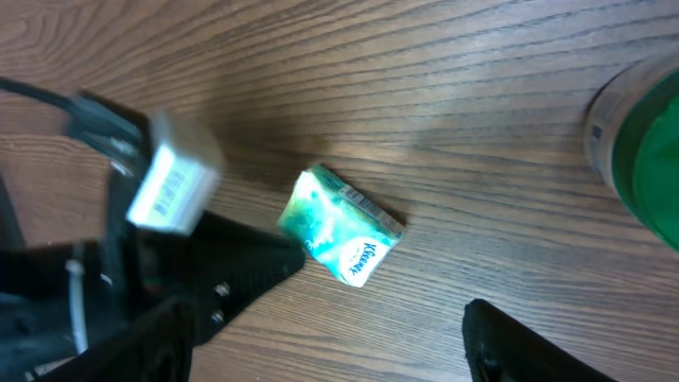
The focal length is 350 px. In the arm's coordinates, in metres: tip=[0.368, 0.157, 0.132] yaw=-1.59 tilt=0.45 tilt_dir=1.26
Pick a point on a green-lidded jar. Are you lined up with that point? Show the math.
Green-lidded jar: at (632, 118)
Going straight down, the gripper lands at: (431, 185)
Error right in the image ≈ 0.073 m
Error up in the image ≈ 0.051 m
Image right, in the arm's axes = (cos(yaw), sin(yaw)) = (cos(-1.59), sin(-1.59)) = (-0.019, -1.000)
Image up, in the arm's axes = (-sin(yaw), cos(yaw)) = (1.000, -0.019)
Move = error right × image right + error up × image up = 0.073 × (-0.019, -1.000) + 0.051 × (1.000, -0.019) = (0.050, -0.074) m
Target = tip + move = (0.368, 0.157) + (0.050, -0.074) = (0.418, 0.083) m
Distance to move = √(0.050² + (-0.074)²) = 0.089 m
Lined up (within 0.02 m)? 0.089 ≥ 0.02, so no
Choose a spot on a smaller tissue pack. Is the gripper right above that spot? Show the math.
Smaller tissue pack: at (347, 232)
Going straight down, the gripper lands at: (431, 185)
Error right in the image ≈ -0.044 m
Error up in the image ≈ -0.029 m
Image right, in the arm's axes = (cos(yaw), sin(yaw)) = (cos(-1.59), sin(-1.59)) = (-0.019, -1.000)
Image up, in the arm's axes = (-sin(yaw), cos(yaw)) = (1.000, -0.019)
Move = error right × image right + error up × image up = -0.044 × (-0.019, -1.000) + (-0.029) × (1.000, -0.019) = (-0.028, 0.045) m
Target = tip + move = (0.368, 0.157) + (-0.028, 0.045) = (0.340, 0.202) m
Distance to move = √((-0.028)² + 0.045²) = 0.053 m
Lined up (within 0.02 m)? 0.053 ≥ 0.02, so no
